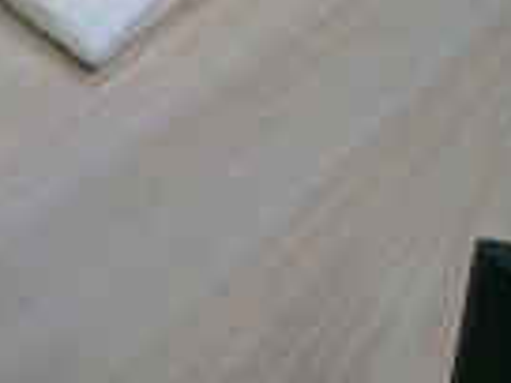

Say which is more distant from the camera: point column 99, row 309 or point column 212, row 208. point column 212, row 208
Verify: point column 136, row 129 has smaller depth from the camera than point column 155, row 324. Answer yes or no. No.
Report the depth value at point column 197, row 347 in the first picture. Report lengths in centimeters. 14.1
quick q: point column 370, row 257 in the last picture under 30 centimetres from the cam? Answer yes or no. Yes.
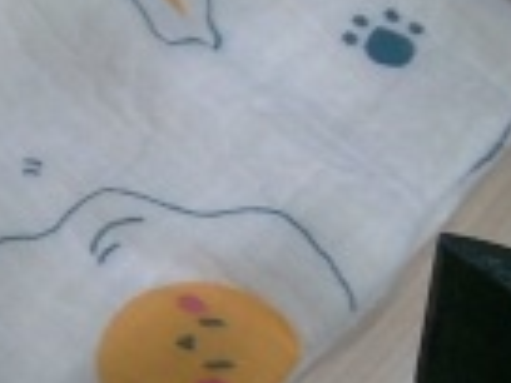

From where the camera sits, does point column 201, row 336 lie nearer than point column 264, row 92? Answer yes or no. Yes.
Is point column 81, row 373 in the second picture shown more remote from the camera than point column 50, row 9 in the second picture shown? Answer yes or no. No.
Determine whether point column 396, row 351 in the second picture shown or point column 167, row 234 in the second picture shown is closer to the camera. point column 167, row 234 in the second picture shown
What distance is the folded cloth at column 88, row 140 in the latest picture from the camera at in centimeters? 14.9
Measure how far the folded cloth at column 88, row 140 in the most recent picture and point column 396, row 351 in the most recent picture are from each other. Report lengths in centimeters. 7.3
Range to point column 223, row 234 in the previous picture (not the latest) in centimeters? 15.6
